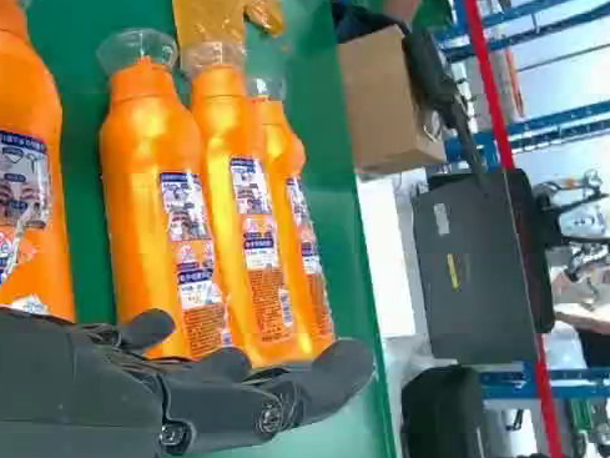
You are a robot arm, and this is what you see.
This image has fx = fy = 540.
the point at column 56, row 217 range from camera - 28.6 cm
distant one of the point at column 603, row 225, the point at column 388, row 101 - the point at column 603, row 225
distance camera to the point at column 397, row 65 - 86.7 cm
the point at column 346, row 89 distance to camera - 91.9 cm
the point at column 394, row 282 distance from lens - 90.2 cm
the point at column 391, row 245 depth from viewpoint - 91.2 cm
